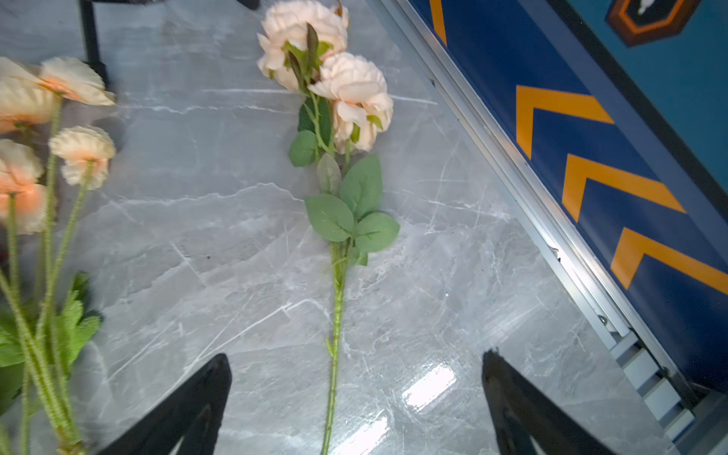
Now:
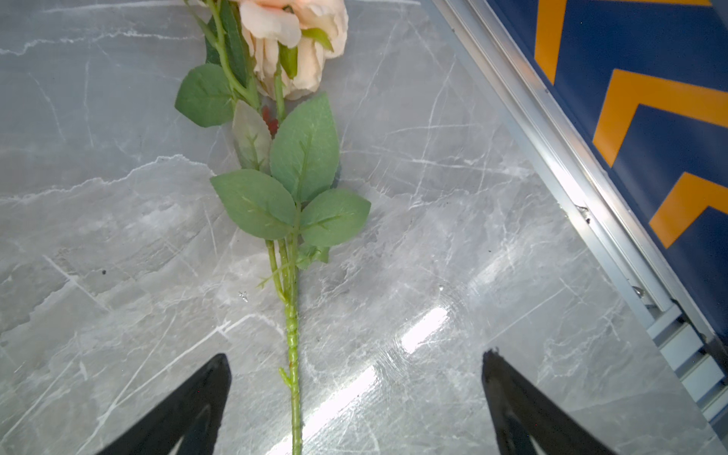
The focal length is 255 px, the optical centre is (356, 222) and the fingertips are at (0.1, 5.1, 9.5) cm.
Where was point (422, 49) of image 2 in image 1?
[437, 131]
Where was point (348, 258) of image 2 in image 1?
[380, 265]
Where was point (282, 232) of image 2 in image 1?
[343, 236]
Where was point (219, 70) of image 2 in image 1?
[312, 135]
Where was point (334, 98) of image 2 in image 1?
[380, 157]
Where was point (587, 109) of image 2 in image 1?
[556, 178]
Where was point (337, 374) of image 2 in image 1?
[366, 354]
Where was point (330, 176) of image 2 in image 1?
[376, 204]
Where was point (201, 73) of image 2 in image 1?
[302, 135]
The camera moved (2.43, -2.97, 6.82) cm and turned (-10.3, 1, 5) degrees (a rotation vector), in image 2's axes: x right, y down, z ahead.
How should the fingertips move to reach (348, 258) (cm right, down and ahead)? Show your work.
Match in image 1: (380, 265)
Lens distortion: small
Without the rotation = (380, 265) rotated by (10.3, -1, -5) degrees = (377, 217)
Shift in y = 217 − 258 = -41 px
Pixels from centre = 217 − 222 = -5 px
Depth = (focal length × move down − pixels from centre × move ahead) ÷ shift = (255 × (-2.97) − (-5) × 6.82) ÷ (-41) = (-757.35 − (-34.1)) ÷ (-41) = -723.25 ÷ (-41) = 17.6 cm
Right of the camera ≈ -0.5 cm
Down from the camera ≈ 2.3 cm
From the fingertips = (right, down, depth) − fingertips = (-0.5, 2.3, 17.6) − (0.1, 5.1, 9.5) = (-0.6, -2.8, 8.1) cm
Would closing now pinch that exact spot? no
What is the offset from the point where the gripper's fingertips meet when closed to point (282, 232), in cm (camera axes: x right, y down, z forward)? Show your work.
Match in image 1: (343, 236)
Lens distortion: small
Without the rotation = (343, 236) rotated by (10.3, -1, -5) degrees = (338, 191)
Shift in x = 338 − 282 = 56 px
Pixels from centre = 338 − 356 = -18 px
Depth = (focal length × move right − pixels from centre × move ahead) ÷ shift = (255 × 2.43 − (-18) × 6.82) ÷ 56 = (619.65 − (-122.76)) ÷ 56 = 742.41 ÷ 56 = 13.3 cm
Right of the camera = (x − centre x) × depth ÷ focal length = (282 − 356) × 13.3 ÷ 255 = -3.9 cm
Down from the camera = (y − centre y) × depth ÷ focal length = (232 − 222) × 13.3 ÷ 255 = 0.5 cm
From the fingertips = (right, down, depth) − fingertips = (-3.9, 0.5, 13.3) − (0.1, 5.1, 9.5) = (-4.0, -4.6, 3.8) cm
Would closing now pinch that exact spot? no
